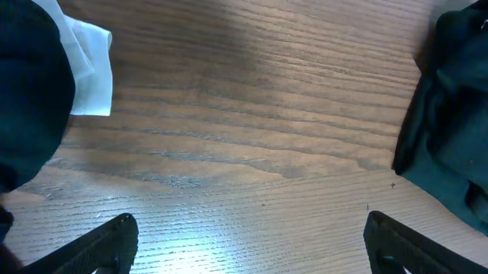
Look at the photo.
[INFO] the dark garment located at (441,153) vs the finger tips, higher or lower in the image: higher
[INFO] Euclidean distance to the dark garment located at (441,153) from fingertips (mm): 239
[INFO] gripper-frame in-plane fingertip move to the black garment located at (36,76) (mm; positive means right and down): -94, -48
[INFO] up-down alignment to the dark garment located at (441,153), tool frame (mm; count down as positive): 47
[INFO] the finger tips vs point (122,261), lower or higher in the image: higher
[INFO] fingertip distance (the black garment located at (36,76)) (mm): 113
